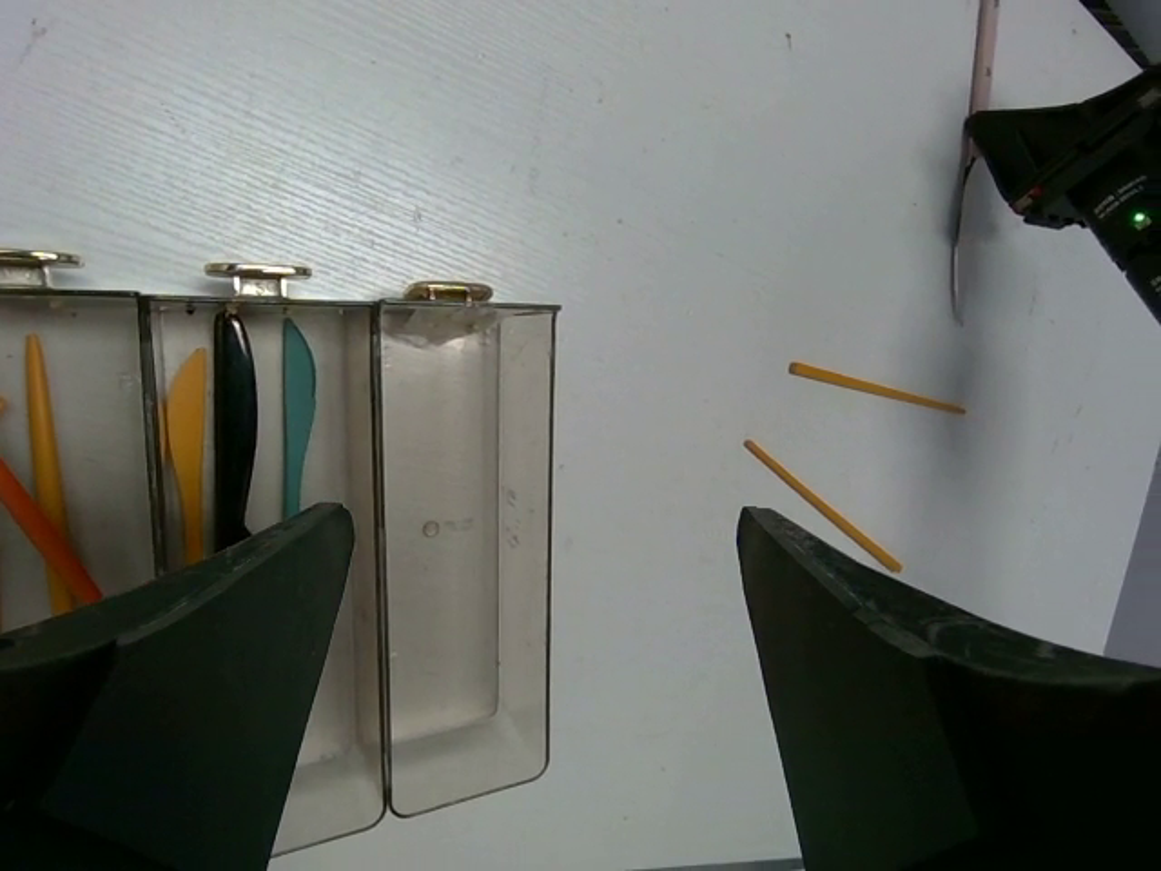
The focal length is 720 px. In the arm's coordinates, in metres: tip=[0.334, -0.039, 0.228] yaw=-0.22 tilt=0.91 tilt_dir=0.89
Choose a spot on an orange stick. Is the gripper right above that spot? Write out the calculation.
Orange stick: pixel (768, 461)
Where the gripper would land: (334, 437)
Gap right in the image ≈ 0.270 m
Gap up in the image ≈ -0.027 m
Image right, in the arm's axes = (cos(yaw), sin(yaw)) = (cos(-0.22), sin(-0.22)) = (0.976, -0.218)
Image up, in the arm's axes = (-sin(yaw), cos(yaw)) = (0.218, 0.976)
Move = gap right × image right + gap up × image up = 0.270 × (0.976, -0.218) + (-0.027) × (0.218, 0.976) = (0.258, -0.085) m
Target = tip + move = (0.334, -0.039) + (0.258, -0.085) = (0.592, -0.124) m
Distance to move = √(0.258² + (-0.085)²) = 0.272 m
Lined up (within 0.02 m)? 0.272 ≥ 0.02, so no
